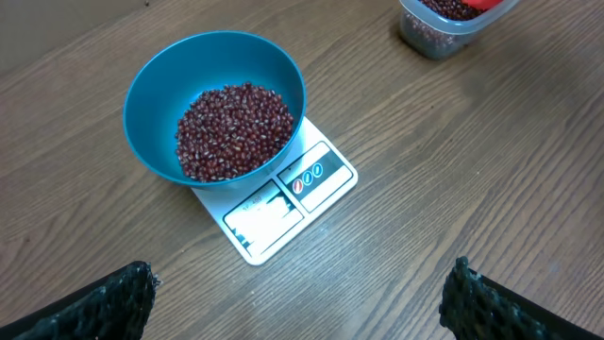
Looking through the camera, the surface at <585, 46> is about four hundred twenty-nine millimetres away.
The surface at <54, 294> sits three hundred thirteen millimetres from the camera.
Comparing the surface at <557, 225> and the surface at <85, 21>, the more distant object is the surface at <85, 21>.
